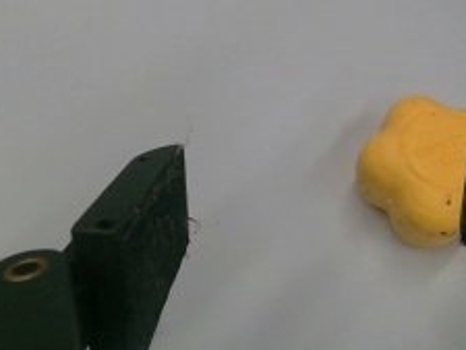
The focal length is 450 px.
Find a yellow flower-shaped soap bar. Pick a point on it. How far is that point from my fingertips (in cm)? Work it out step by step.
Where the fingertips would meet: at (318, 175), depth ≈ 11.2 cm
Yellow flower-shaped soap bar: at (415, 154), depth ≈ 17.7 cm
Ahead = object depth − fingertip depth = 17.7 − 11.2 = 6.5 cm
Right of the fingertips ≈ 4.5 cm
Down from the fingertips ≈ -0.4 cm
Distance = √(ahead² + right² + down²) = √(6.5² + 4.5² + (-0.4)²) = 7.9 cm
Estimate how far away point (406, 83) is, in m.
0.24
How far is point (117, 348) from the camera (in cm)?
7.2
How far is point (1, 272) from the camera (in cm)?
6.6
